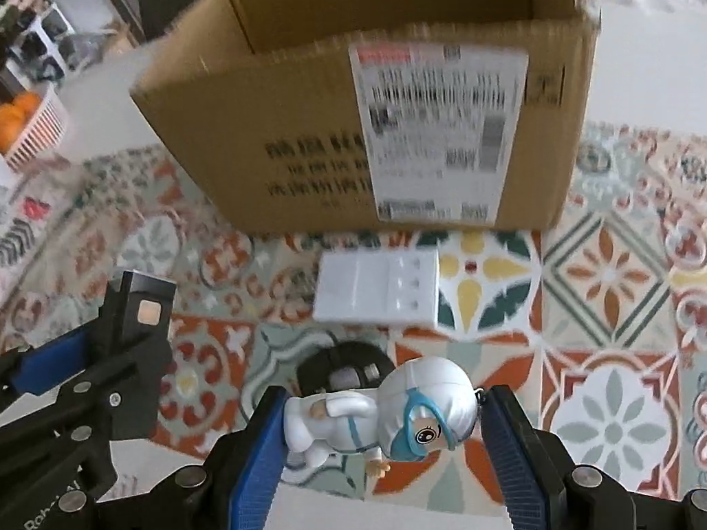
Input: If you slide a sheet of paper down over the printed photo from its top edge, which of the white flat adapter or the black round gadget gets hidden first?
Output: the white flat adapter
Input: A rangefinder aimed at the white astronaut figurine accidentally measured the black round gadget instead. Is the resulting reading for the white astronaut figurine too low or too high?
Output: too high
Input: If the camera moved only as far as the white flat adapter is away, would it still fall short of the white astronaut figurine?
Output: no
